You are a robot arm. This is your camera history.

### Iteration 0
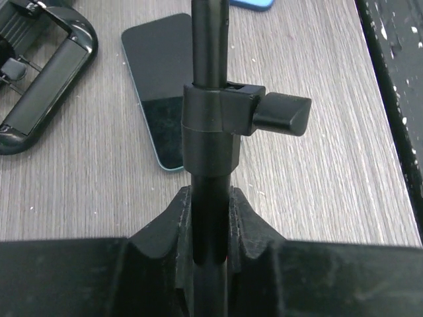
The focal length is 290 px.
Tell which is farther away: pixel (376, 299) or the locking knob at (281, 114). the locking knob at (281, 114)

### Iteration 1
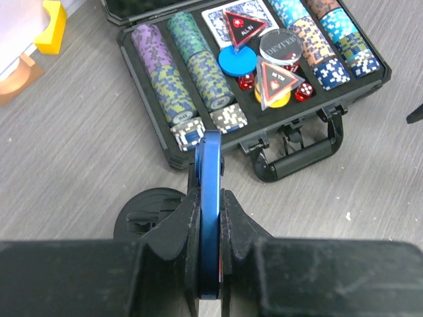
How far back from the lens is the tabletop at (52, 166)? 38 cm
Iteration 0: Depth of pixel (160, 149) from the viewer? 23 cm
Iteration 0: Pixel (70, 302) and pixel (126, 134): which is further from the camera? pixel (126, 134)
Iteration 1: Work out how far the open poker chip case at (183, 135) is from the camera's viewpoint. 34 cm
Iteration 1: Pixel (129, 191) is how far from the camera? 37 cm
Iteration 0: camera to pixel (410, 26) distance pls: 27 cm
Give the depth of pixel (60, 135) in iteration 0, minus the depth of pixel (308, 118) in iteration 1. -14 cm
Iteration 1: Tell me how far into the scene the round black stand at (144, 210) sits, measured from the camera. 36 cm
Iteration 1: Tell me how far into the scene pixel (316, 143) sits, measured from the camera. 39 cm
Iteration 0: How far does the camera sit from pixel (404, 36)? 26 cm
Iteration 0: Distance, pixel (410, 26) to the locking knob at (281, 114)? 27 cm
